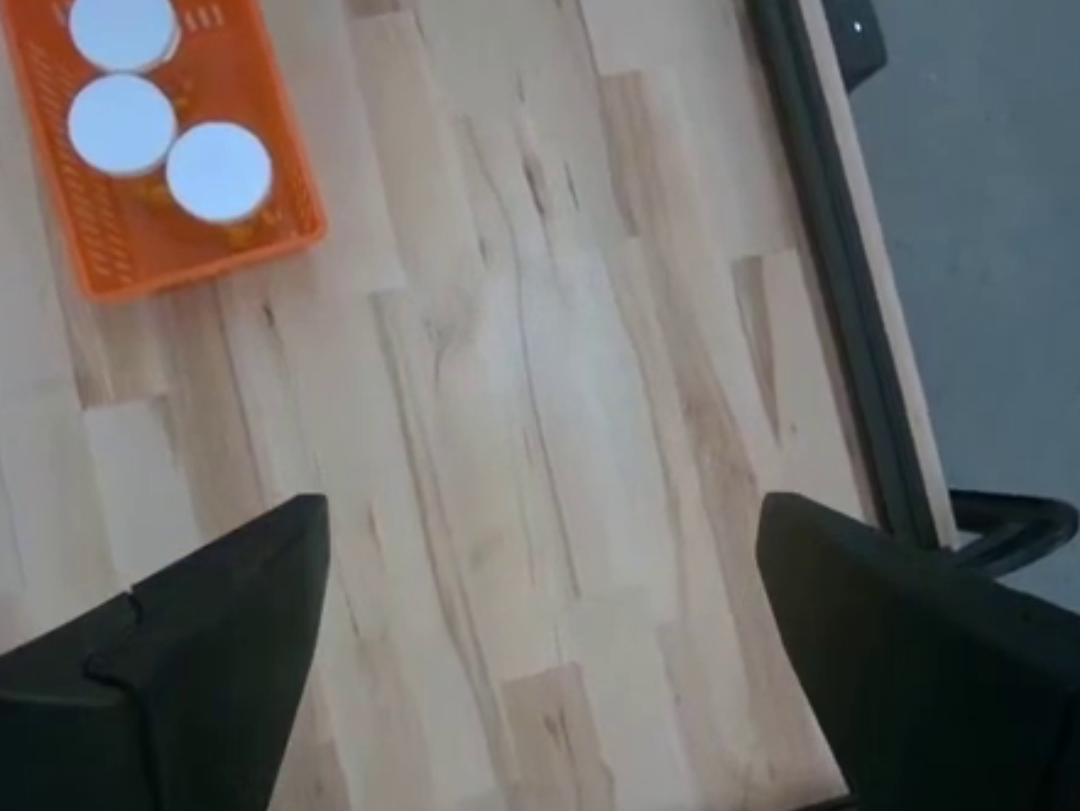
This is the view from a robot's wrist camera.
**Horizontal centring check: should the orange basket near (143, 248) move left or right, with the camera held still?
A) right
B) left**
A

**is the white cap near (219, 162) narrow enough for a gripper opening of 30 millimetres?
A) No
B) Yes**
A

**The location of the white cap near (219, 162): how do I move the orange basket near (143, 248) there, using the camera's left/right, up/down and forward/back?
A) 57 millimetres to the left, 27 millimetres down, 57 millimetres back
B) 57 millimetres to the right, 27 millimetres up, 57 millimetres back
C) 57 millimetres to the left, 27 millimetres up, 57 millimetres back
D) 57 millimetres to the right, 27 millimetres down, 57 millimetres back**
B

